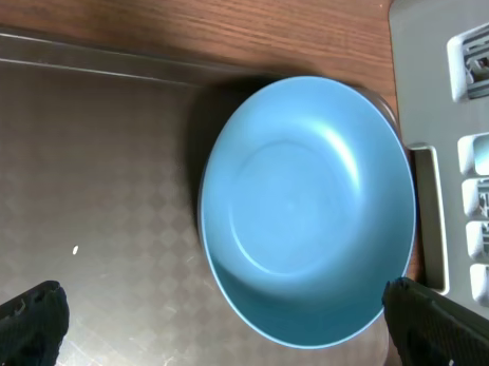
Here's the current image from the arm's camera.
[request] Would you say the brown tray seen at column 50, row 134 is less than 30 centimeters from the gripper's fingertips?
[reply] yes
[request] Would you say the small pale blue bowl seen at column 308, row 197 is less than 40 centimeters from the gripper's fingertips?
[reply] yes
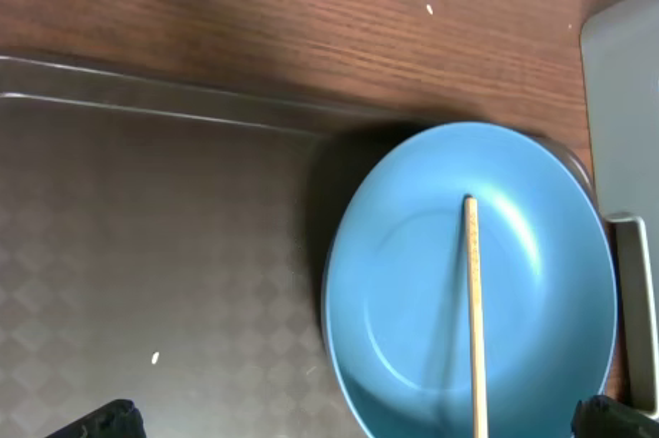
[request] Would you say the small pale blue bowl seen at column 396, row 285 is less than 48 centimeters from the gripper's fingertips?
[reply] yes
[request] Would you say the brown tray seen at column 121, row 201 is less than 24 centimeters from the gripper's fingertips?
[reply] yes
